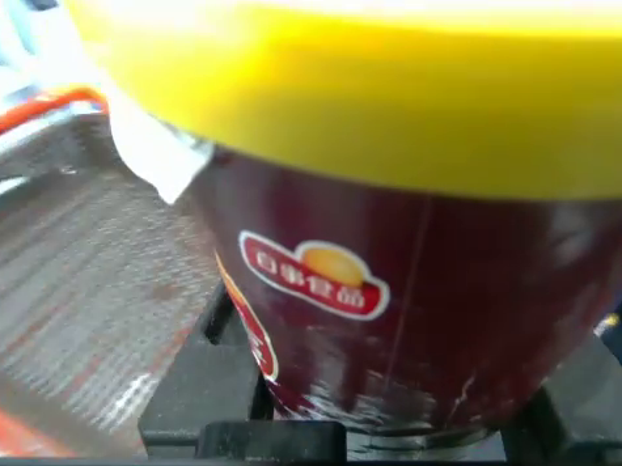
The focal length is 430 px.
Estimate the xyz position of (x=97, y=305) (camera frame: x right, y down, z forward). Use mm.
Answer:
(-239, 82, 509)

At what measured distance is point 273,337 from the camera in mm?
64

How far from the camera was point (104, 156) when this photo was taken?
64.3cm

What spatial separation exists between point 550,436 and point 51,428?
47.5 centimetres

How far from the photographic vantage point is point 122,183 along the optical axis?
2.019 feet

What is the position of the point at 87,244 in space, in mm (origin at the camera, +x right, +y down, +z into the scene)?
(-275, 13, 559)

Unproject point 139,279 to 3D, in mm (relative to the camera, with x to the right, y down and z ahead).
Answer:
(-201, 54, 531)

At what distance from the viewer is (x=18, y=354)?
46.9 centimetres

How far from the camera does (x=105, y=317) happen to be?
499mm

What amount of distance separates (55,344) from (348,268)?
52.2 centimetres

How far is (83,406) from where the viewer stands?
43.6 centimetres

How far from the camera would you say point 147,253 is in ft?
1.814

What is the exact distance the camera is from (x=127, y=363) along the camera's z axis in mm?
465

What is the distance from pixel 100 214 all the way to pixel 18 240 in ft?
0.310

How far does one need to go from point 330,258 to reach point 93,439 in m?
0.460

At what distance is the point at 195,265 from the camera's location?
0.541 m

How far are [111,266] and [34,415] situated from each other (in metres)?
0.176

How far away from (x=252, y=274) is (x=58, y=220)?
607mm
